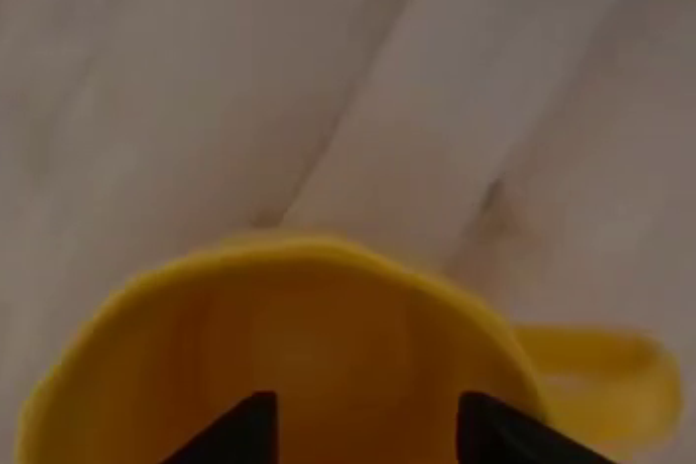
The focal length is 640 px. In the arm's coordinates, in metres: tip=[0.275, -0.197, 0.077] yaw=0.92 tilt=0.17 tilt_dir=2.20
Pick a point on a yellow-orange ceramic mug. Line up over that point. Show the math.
Yellow-orange ceramic mug: at (296, 318)
Going straight down, the gripper lands at: (344, 337)
Gap right in the picture ≈ -0.014 m
Gap up in the picture ≈ 0.005 m
Picture right, in the arm's axes = (cos(yaw), sin(yaw)) = (cos(0.92), sin(0.92)) = (0.606, 0.796)
Picture up, in the arm's axes = (-sin(yaw), cos(yaw)) = (-0.796, 0.606)
Move = gap right × picture right + gap up × picture up = -0.014 × (0.606, 0.796) + 0.005 × (-0.796, 0.606) = (-0.012, -0.008) m
New position = tip + move = (0.275, -0.197) + (-0.012, -0.008) = (0.263, -0.205) m
Distance to move = √((-0.012)² + (-0.008)²) = 0.014 m
Lined up before the move (within 0.02 m)? 0.014 < 0.02, so yes
